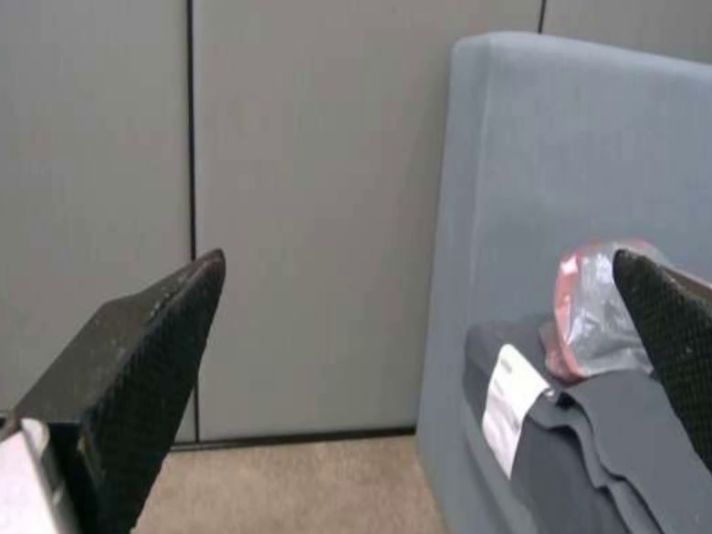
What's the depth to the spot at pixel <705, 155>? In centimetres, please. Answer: About 66.7 cm.
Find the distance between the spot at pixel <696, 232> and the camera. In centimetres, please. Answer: About 68.7 cm.
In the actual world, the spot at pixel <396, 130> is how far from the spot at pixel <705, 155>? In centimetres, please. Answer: About 49.5 cm.
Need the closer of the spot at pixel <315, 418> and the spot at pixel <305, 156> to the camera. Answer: The spot at pixel <305, 156>.
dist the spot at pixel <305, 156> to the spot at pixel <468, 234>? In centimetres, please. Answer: About 28.3 cm.
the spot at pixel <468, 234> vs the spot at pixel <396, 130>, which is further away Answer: The spot at pixel <396, 130>.
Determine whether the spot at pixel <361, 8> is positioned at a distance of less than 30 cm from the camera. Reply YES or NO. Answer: NO.
